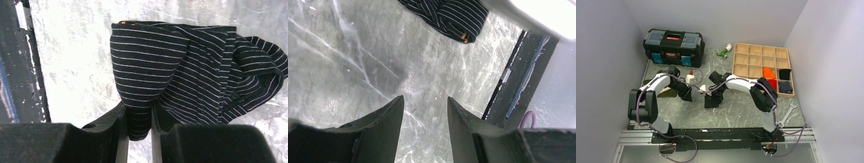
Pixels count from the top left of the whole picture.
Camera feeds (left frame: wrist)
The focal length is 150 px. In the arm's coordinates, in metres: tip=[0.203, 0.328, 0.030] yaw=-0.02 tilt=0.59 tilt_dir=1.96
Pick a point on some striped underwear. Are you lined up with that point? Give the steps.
Striped underwear: at (163, 61)
Spot straight below the gripper: (146, 91)
Gap right in the picture: about 0.024 m
Gap up in the picture: about 0.045 m
Picture right, in the arm's axes = (cos(yaw), sin(yaw)) = (cos(-0.02), sin(-0.02)) = (1.000, -0.020)
Picture up, in the arm's axes = (-sin(yaw), cos(yaw)) = (0.020, 1.000)
Move = gap right * picture right + gap up * picture up = 0.024 * (1.000, -0.020) + 0.045 * (0.020, 1.000) = (0.025, 0.045) m
New position = tip + move = (0.203, 0.328) + (0.025, 0.045) = (0.228, 0.373) m
Distance to move = sqrt(0.025^2 + 0.045^2) = 0.051 m
Lined up (within 0.02 m)? 0.051 >= 0.02, so no
